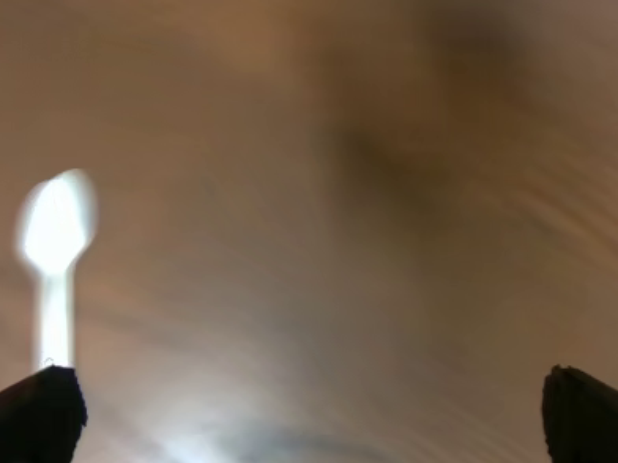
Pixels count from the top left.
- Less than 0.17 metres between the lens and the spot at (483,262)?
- No
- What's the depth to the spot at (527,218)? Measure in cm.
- Around 34.9 centimetres
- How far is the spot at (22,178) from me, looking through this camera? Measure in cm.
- Around 35.2 centimetres
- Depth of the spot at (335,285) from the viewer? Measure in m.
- Around 0.345 metres
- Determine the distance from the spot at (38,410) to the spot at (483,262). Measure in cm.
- Around 30.9 centimetres
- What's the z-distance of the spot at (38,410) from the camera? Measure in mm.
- Around 83 millimetres
